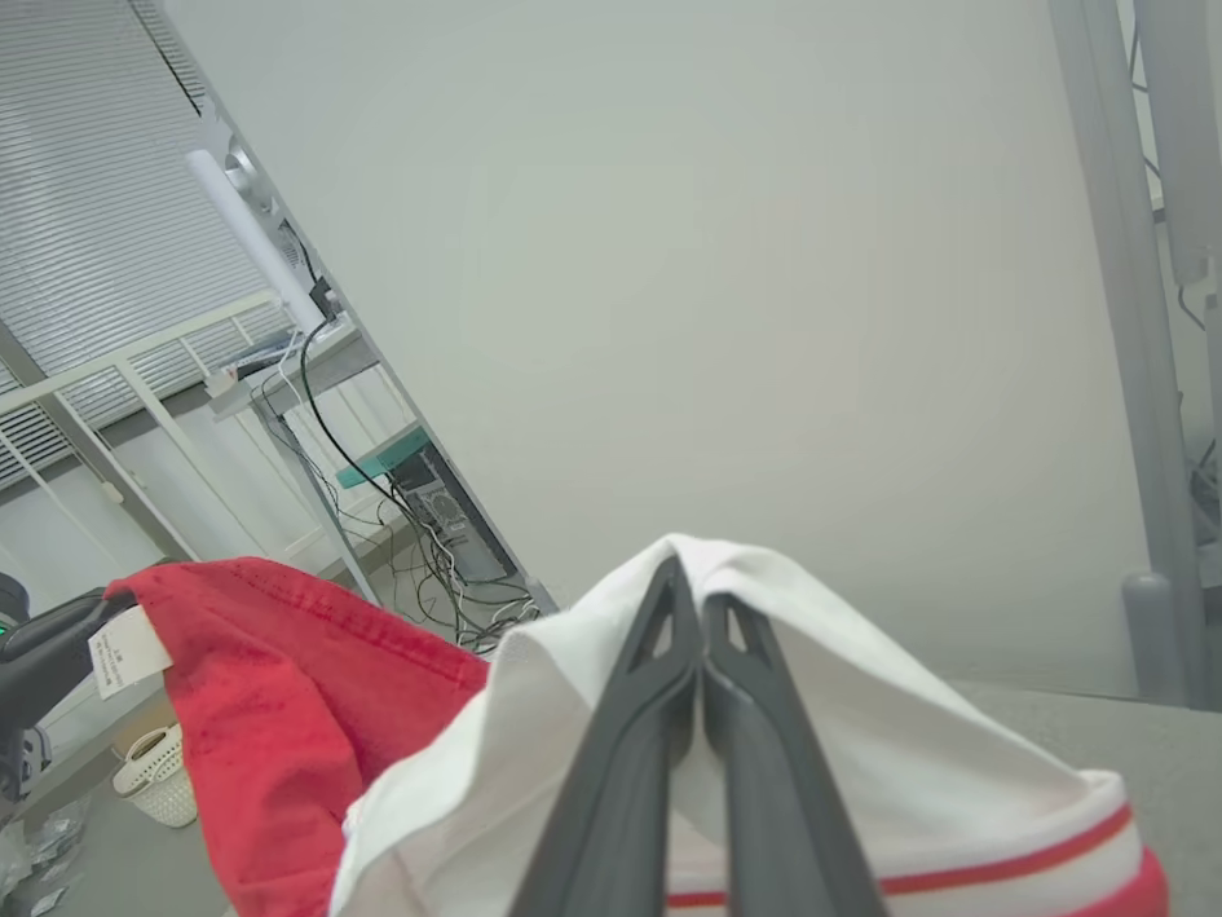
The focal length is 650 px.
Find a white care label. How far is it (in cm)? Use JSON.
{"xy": [127, 651], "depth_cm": 23.3}
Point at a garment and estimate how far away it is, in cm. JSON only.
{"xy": [316, 690], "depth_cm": 25.4}
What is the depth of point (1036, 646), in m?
0.659
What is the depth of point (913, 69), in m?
0.460
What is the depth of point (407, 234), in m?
0.868
